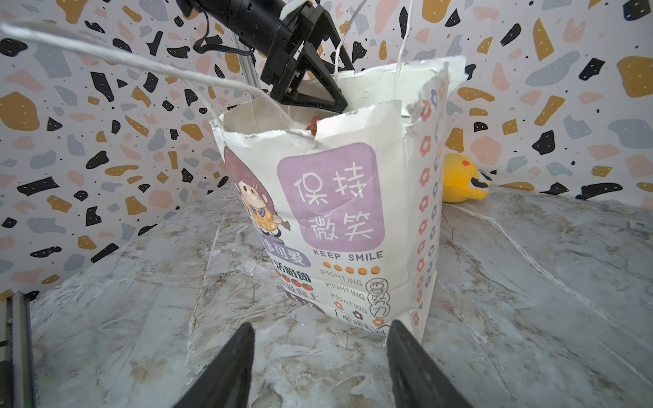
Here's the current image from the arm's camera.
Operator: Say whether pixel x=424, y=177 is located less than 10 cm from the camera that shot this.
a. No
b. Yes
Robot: a. No
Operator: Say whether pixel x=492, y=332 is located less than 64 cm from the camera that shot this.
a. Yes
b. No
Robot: a. Yes
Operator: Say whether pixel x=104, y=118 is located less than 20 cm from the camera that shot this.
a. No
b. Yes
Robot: a. No
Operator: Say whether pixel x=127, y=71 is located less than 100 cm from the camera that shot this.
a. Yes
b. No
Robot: a. Yes
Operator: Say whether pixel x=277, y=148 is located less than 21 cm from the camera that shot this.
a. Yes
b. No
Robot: a. Yes
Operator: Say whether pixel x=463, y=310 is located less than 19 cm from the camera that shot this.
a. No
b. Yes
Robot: a. No
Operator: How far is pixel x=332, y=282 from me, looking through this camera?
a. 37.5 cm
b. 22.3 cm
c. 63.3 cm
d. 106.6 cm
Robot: b. 22.3 cm
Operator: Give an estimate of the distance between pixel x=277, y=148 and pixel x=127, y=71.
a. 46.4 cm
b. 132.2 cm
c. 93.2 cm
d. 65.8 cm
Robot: d. 65.8 cm
